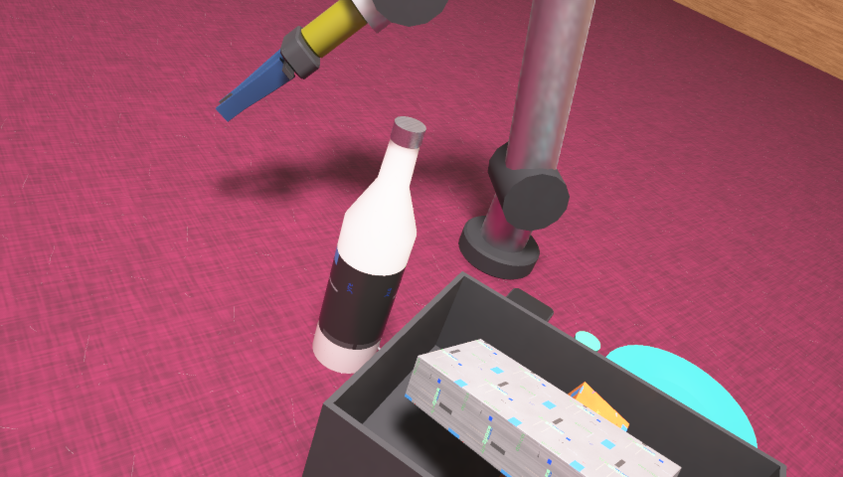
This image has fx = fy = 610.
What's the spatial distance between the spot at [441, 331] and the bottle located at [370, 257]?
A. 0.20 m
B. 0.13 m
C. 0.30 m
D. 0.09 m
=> A.
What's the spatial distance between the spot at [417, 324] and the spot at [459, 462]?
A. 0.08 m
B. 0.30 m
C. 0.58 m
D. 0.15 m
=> D.
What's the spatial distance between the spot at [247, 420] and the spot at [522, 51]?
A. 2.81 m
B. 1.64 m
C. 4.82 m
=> B.
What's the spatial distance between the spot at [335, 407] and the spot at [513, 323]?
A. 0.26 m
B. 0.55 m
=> A.
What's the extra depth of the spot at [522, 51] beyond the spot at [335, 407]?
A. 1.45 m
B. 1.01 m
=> A.
